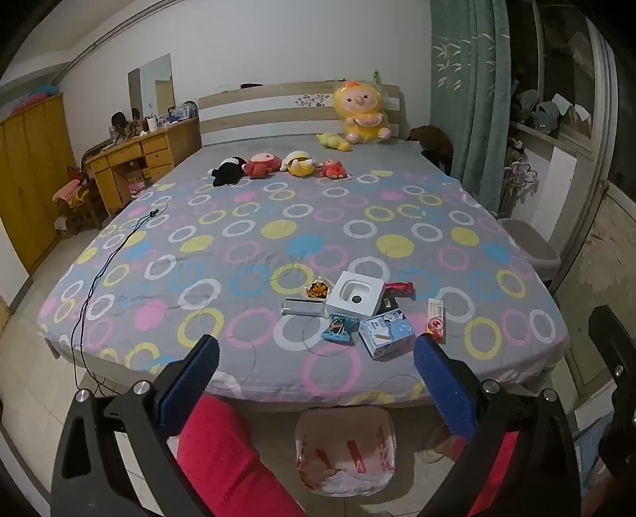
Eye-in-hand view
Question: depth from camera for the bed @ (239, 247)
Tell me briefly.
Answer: The camera is separated from the bed @ (239, 247) by 26.6 inches.

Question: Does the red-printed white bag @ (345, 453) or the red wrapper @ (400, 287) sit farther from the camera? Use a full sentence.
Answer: Of the red-printed white bag @ (345, 453) and the red wrapper @ (400, 287), the one with the larger depth is the red-printed white bag.

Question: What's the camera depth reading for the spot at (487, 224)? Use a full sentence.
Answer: The camera is separated from the spot at (487, 224) by 29.0 inches.

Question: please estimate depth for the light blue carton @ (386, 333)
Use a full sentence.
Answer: The light blue carton @ (386, 333) lies at roughly 15.5 inches from the camera.

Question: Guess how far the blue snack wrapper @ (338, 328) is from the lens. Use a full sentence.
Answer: From the lens, the blue snack wrapper @ (338, 328) is about 16.7 inches away.

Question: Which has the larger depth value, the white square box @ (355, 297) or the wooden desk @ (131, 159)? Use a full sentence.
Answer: Depth comparison of the white square box @ (355, 297) and the wooden desk @ (131, 159): the farther is the wooden desk.

